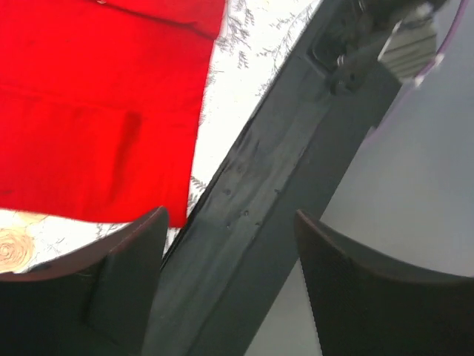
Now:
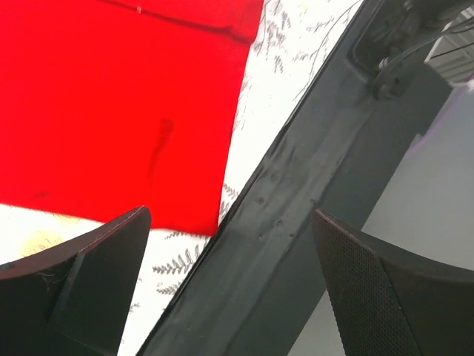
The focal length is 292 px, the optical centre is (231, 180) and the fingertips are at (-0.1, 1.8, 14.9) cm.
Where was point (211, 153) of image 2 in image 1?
[178, 147]
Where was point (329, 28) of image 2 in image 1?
[289, 25]
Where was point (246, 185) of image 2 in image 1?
[214, 177]
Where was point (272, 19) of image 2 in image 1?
[236, 15]
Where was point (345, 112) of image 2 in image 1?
[306, 106]
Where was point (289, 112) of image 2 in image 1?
[253, 106]
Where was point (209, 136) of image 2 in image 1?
[176, 129]
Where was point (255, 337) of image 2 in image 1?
[225, 320]
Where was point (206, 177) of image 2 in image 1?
[174, 170]
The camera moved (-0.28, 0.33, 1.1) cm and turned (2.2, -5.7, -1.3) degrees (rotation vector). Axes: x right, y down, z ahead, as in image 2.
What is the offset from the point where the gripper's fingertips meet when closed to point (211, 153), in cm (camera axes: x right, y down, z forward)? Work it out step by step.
In image 1: (178, 147)
Lens distortion: small
Corrected for the turn = (178, 147) rotated by (-2.2, 5.7, 1.3) degrees = (208, 158)
Parallax in y = 158 - 153 = 5 px, too small to triangulate
Estimated depth ≈ 25.4 cm
Right of the camera = (x - centre x) × depth / focal length = (211 - 231) × 25.4 / 292 = -1.7 cm
Down from the camera = (y - centre y) × depth / focal length = (153 - 180) × 25.4 / 292 = -2.3 cm
Offset = (right, down, depth) - fingertips = (-1.7, -2.3, 25.4) - (-0.1, 1.8, 14.9) = (-1.6, -4.1, 10.5) cm
Between the fingers? no
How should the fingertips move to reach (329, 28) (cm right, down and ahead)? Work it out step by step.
In image 1: (289, 25)
Lens distortion: small
Corrected for the turn = (289, 25) rotated by (-2.2, 5.7, 1.3) degrees = (322, 37)
Parallax in y = 37 - 28 = 9 px, too small to triangulate
Estimated depth ≈ 27.5 cm
Right of the camera ≈ 9.4 cm
Down from the camera ≈ -14.5 cm
Offset = (right, down, depth) - fingertips = (9.4, -14.5, 27.5) - (-0.1, 1.8, 14.9) = (9.5, -16.3, 12.6) cm
Between the fingers? no
